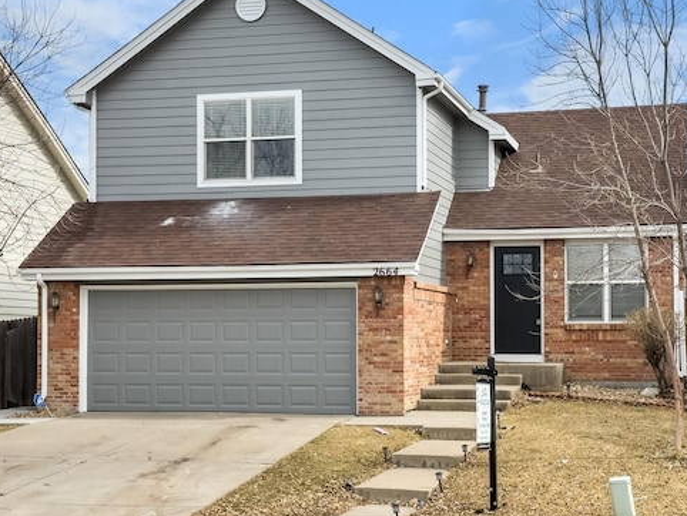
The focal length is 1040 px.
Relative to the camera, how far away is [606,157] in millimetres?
17927

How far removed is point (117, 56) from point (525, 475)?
37.5 feet

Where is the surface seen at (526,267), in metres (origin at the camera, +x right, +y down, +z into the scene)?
(3.44, 0.17, 19.48)

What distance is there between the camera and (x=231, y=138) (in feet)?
61.9

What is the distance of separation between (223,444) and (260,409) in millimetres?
2854

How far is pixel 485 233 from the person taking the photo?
1919 cm

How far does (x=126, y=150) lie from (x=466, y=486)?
1055cm

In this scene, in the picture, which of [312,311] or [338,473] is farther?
[312,311]

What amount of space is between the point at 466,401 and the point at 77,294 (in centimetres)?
685

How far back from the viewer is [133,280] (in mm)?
17420

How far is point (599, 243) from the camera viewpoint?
62.6 feet

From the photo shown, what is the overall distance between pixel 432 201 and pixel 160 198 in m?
5.17

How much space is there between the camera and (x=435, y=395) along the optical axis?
17.0m

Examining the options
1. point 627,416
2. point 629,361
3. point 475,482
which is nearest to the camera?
point 475,482

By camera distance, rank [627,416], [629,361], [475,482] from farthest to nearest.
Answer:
[629,361] → [627,416] → [475,482]

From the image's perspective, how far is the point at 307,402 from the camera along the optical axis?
55.5 ft

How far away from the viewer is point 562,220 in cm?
1915

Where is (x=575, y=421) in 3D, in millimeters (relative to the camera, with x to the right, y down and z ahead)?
(3369, 2373, 15072)

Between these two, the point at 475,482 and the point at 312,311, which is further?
the point at 312,311

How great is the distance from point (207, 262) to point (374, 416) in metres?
3.67

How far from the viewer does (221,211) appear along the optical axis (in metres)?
18.6

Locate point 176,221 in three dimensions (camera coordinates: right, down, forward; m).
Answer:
(-2.96, -0.64, 18.43)

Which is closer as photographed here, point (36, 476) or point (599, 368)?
point (36, 476)
